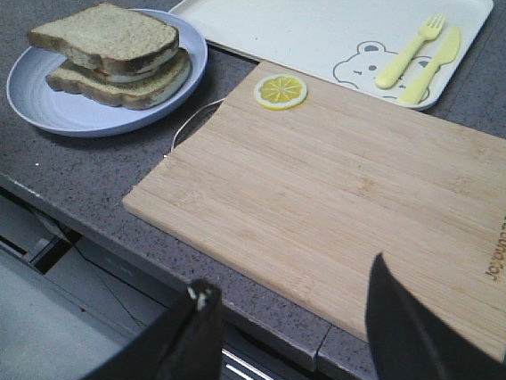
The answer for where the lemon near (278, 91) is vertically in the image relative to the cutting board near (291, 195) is up.
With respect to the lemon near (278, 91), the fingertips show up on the right side of the frame.
